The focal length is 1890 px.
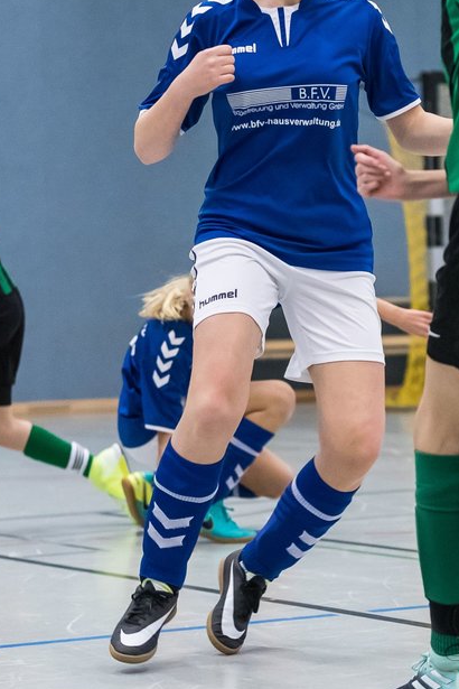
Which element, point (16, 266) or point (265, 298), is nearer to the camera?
point (265, 298)

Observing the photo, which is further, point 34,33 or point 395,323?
point 34,33

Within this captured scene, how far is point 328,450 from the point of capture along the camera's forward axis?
12.3 feet

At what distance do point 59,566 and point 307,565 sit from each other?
70 centimetres

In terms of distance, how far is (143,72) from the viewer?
12.9 meters

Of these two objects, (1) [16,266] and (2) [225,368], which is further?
(1) [16,266]

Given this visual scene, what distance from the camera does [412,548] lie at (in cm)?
563

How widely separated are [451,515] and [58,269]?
31.6 ft

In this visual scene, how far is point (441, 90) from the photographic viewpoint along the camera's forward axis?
13.0 meters

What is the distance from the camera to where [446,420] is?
3133 millimetres

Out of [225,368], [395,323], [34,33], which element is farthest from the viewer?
[34,33]

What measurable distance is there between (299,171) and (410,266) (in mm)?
9596

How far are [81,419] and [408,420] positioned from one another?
7.17ft

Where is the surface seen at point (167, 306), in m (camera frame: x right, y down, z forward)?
(-0.19, -0.12, 5.89)

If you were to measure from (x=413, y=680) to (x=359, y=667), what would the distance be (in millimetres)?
428

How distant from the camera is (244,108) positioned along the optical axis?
12.2ft

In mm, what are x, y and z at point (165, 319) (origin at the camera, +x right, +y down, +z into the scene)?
(-201, -77, 5918)

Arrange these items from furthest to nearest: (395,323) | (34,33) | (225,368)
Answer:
1. (34,33)
2. (395,323)
3. (225,368)

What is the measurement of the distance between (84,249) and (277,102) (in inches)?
360

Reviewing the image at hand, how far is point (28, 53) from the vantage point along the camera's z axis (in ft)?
41.1

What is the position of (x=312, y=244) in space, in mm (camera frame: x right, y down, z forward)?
(165, -197, 3738)

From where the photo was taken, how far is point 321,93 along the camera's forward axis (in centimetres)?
373

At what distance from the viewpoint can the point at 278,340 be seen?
41.7 ft
